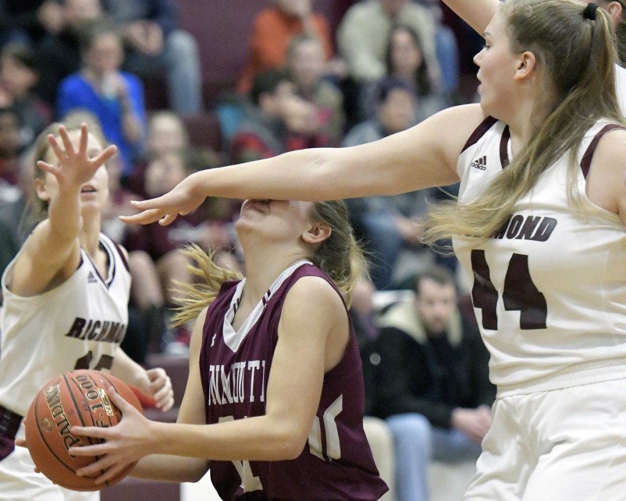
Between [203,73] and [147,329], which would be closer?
[147,329]

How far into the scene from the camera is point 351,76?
60.1ft

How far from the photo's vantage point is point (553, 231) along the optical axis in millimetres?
4949

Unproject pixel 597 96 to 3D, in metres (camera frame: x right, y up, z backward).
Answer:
(0.76, 0.41, -5.20)

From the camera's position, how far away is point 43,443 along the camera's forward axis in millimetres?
5000

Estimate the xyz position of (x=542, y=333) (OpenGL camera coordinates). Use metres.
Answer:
(0.59, -0.21, -5.02)

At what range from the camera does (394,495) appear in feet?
39.2

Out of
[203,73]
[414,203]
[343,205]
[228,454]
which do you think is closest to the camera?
[228,454]

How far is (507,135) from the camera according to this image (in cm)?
543

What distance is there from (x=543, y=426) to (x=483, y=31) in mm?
1567

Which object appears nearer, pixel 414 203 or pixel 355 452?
pixel 355 452

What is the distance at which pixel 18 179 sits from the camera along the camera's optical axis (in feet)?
44.2

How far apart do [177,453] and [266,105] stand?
1233 cm

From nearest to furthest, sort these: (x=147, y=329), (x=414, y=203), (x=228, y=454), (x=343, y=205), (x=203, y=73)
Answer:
1. (x=228, y=454)
2. (x=343, y=205)
3. (x=147, y=329)
4. (x=414, y=203)
5. (x=203, y=73)

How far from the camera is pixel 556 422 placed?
4.96 m

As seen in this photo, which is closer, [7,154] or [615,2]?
[615,2]

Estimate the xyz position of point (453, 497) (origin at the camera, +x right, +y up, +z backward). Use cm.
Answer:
(89, -156, -1237)

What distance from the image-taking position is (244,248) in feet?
19.2

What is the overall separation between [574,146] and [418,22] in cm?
1414

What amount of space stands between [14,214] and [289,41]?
6.96 metres

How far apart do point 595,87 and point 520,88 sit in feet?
0.69

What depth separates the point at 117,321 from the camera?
7262 mm

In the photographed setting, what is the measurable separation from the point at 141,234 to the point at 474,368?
2483 mm
